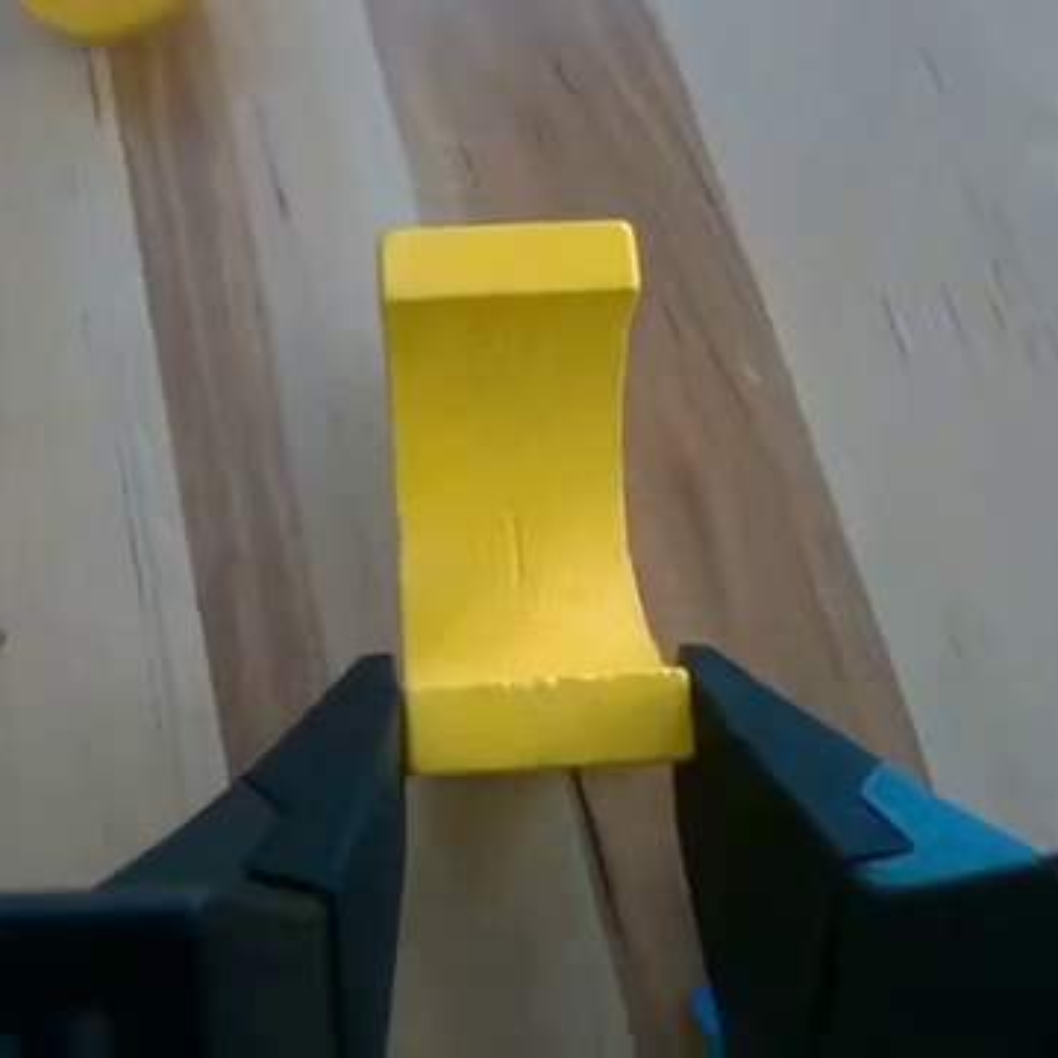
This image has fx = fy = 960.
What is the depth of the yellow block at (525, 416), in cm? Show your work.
Physical size ≈ 6.1 cm
Endpoints: (511, 224), (551, 769)
Apparent size = √((551 − 511)² + (769 − 224)²) = 546 px
Depth = focal length × physical size / apparent size = 960 × 6.1 / 546 = 10.7 cm
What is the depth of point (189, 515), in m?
0.14
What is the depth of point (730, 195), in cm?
14.0
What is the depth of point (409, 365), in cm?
11.2
